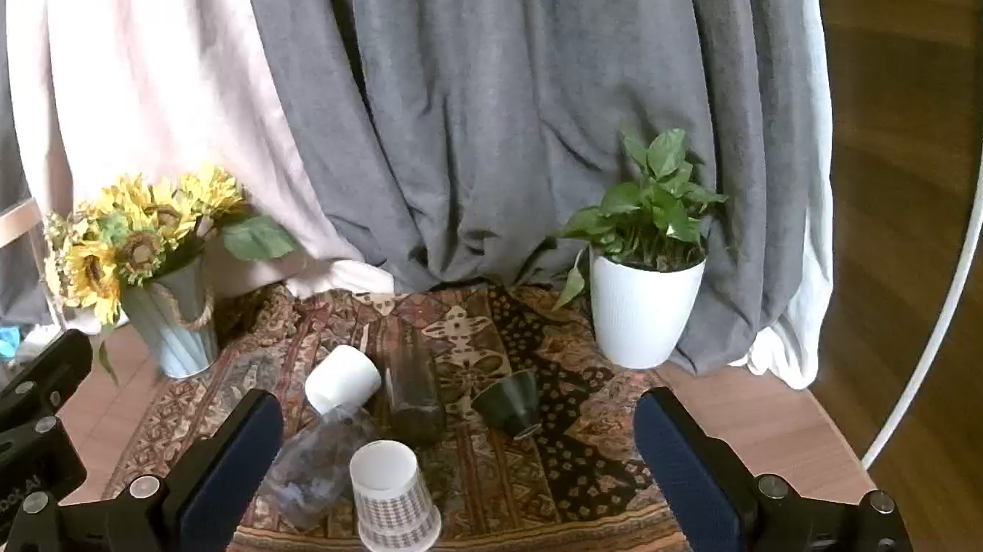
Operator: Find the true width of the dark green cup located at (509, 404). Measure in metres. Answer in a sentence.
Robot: It's about 0.06 m across.
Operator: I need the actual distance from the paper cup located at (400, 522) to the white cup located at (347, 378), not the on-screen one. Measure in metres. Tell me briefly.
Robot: Roughly 0.19 m in a straight line.
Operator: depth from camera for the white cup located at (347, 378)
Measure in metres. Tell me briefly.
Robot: About 0.46 m.
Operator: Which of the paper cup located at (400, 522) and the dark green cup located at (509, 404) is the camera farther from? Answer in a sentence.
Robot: My answer is the dark green cup.
